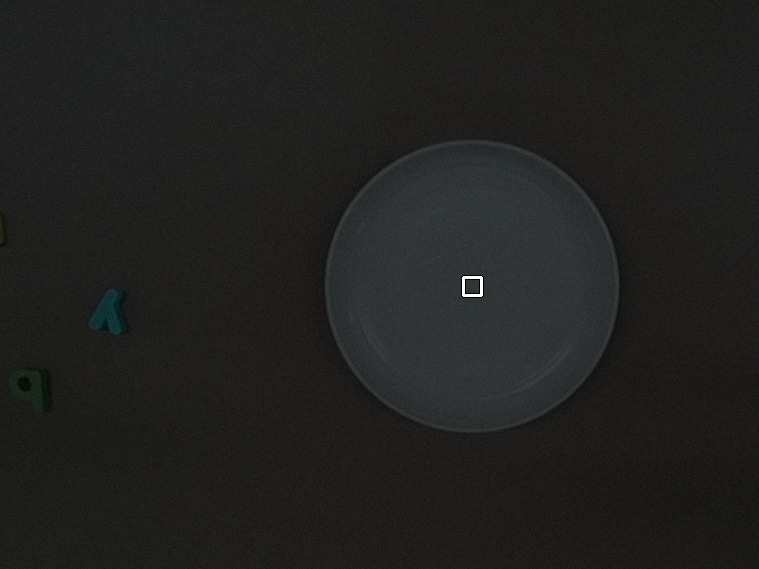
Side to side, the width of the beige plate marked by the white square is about 198 mm.
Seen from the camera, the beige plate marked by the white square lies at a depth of 512 mm.
